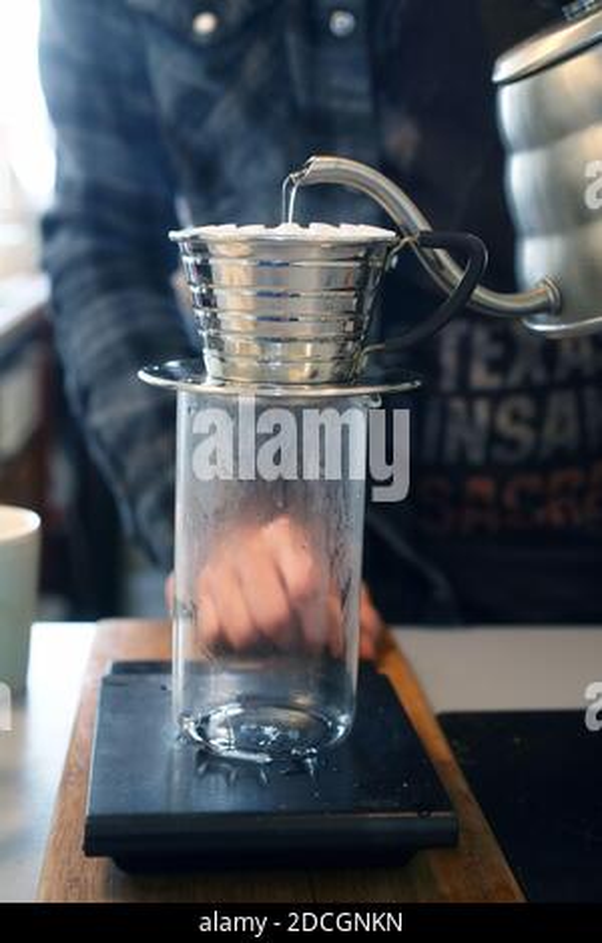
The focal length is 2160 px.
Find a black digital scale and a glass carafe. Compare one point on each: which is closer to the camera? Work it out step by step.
Black digital scale: pixel (249, 795), depth ≈ 80.9 cm
Glass carafe: pixel (269, 572), depth ≈ 90.2 cm
Depths: 80.9 < 90.2
Closer: black digital scale
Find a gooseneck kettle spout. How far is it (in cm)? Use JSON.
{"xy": [420, 223], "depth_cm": 81.6}
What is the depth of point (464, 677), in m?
1.052
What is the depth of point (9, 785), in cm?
89.1
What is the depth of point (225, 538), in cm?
90.3
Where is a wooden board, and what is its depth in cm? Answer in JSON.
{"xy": [263, 885], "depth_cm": 79.4}
